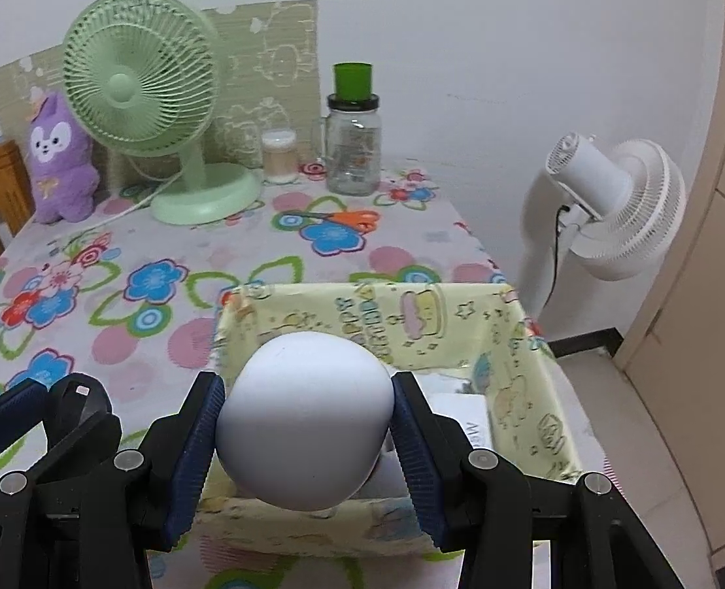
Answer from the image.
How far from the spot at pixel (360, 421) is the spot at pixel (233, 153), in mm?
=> 628 mm
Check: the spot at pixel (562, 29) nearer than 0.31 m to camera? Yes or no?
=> No
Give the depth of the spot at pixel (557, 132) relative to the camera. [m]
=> 0.713 m
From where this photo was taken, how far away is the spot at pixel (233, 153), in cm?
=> 62.7 cm
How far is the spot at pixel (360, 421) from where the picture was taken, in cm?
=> 10.4 cm
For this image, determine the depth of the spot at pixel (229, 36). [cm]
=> 50.0 cm
